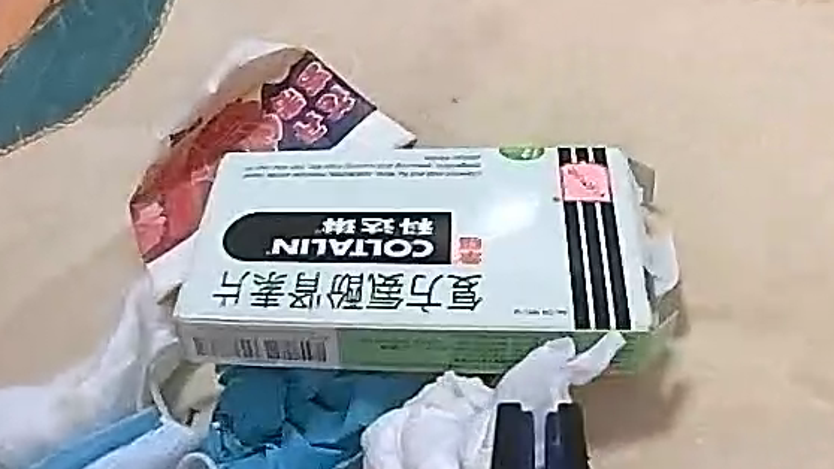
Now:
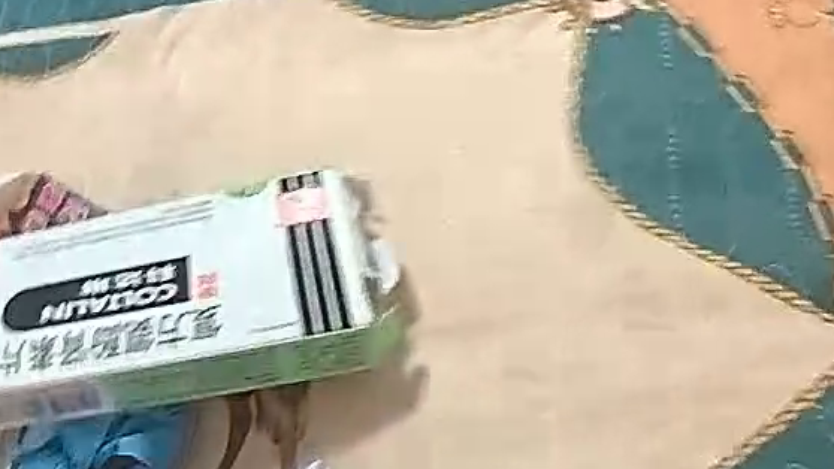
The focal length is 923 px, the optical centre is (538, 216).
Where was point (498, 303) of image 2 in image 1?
[790, 302]
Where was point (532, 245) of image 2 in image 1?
out of view
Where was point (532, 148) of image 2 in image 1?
out of view
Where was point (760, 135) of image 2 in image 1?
out of view
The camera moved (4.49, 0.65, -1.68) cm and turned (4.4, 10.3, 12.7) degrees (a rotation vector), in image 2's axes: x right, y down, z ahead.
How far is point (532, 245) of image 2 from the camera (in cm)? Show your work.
Same point in image 1: out of view, so can't triangulate
Estimated depth ≈ 29.7 cm
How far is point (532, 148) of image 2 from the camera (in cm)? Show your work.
Same point in image 1: out of view, so can't triangulate
Estimated depth ≈ 31.5 cm
